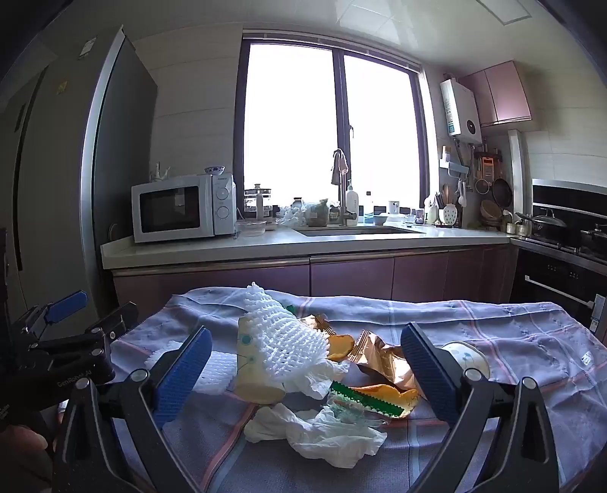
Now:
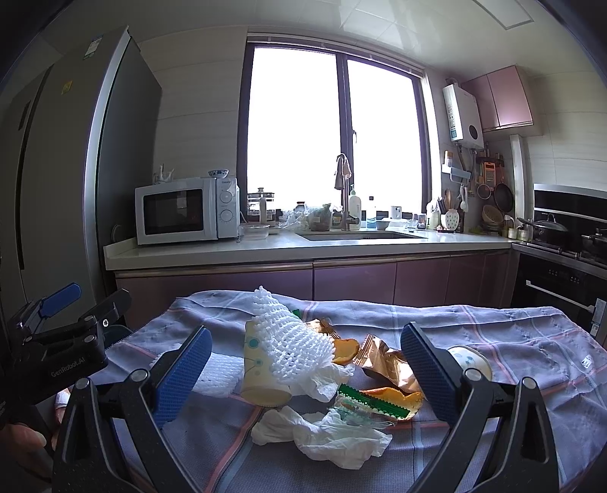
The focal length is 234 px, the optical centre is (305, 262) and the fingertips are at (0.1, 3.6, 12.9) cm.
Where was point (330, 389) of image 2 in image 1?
[324, 386]
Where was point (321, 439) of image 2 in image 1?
[314, 437]
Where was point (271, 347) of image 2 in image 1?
[263, 344]
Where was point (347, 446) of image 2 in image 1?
[340, 445]
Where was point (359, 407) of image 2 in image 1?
[353, 404]
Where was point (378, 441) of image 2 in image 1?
[372, 440]
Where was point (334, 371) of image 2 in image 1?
[329, 367]
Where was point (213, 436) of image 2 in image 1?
[206, 434]
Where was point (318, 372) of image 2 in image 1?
[311, 369]
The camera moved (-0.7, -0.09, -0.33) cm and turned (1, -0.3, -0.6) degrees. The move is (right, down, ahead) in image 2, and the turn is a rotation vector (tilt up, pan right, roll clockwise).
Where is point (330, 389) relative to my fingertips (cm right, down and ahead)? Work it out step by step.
In image 1: (324, 386)
Lens distortion: too large to triangulate
Depth ≈ 22.0 cm
Right of the camera ≈ 2.7 cm
Down from the camera ≈ 13.4 cm
Offset = (right, down, depth) − fingertips = (2.7, 13.4, 22.0) − (0.1, 3.6, 12.9) = (2.6, 9.8, 9.1) cm
Between the fingers? no
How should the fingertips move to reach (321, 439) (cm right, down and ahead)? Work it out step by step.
In image 1: (314, 437)
Lens distortion: too large to triangulate
Depth ≈ 16.0 cm
Right of the camera ≈ 1.4 cm
Down from the camera ≈ 15.4 cm
Offset = (right, down, depth) − fingertips = (1.4, 15.4, 16.0) − (0.1, 3.6, 12.9) = (1.3, 11.8, 3.1) cm
Between the fingers? no
